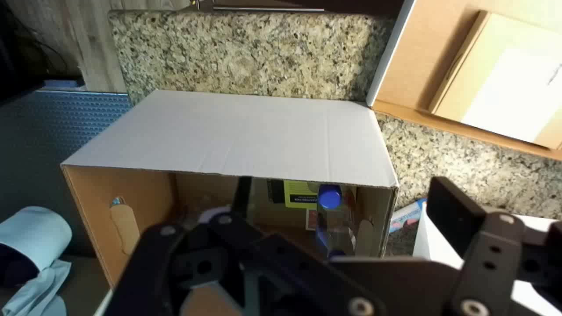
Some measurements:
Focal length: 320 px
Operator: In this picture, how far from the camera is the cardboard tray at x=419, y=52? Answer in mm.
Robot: 510 mm
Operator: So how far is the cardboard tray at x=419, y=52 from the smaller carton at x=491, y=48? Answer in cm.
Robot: 10.0 cm
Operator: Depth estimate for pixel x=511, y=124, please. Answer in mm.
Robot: 531 mm
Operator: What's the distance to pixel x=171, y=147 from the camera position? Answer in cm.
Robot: 40.1 cm
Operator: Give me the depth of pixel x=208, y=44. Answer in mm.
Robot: 535 mm
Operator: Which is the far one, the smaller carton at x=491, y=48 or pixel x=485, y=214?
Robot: the smaller carton at x=491, y=48
